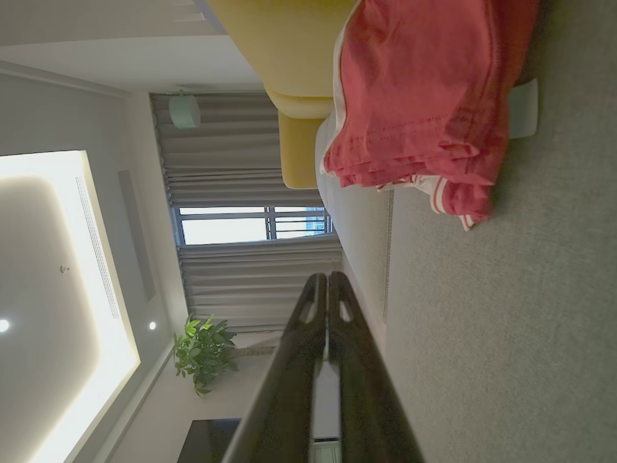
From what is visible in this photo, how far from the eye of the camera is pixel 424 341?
269 millimetres

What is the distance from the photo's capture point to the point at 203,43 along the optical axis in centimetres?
176.2

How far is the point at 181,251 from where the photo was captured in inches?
155.80

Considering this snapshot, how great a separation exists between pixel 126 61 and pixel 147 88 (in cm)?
125.3

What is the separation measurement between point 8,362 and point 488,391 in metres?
2.67

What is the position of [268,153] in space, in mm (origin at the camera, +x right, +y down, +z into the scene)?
(-435, -867, 3641)

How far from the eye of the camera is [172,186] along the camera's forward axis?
3768mm

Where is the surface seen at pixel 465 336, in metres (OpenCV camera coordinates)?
(0.107, 0.071, 0.204)

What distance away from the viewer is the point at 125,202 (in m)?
3.40

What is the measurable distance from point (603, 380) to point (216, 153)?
3.83m

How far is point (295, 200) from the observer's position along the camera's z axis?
3.81m

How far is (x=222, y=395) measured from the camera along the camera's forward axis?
10.367 ft

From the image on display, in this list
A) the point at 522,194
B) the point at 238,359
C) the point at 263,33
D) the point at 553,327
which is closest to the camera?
the point at 553,327

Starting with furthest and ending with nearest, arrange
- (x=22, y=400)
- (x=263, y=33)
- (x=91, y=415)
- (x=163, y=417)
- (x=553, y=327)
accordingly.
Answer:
(x=163, y=417), (x=91, y=415), (x=22, y=400), (x=263, y=33), (x=553, y=327)

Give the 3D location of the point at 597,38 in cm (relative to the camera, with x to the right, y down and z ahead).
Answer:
(11.1, -7.5, 11.6)

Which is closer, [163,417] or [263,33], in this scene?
[263,33]

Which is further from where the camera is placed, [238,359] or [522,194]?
[238,359]

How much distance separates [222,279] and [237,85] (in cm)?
224.2

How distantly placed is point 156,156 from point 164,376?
2.45 metres

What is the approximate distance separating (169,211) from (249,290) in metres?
1.35

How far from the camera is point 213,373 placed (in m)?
3.35

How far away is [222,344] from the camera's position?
3.40 meters
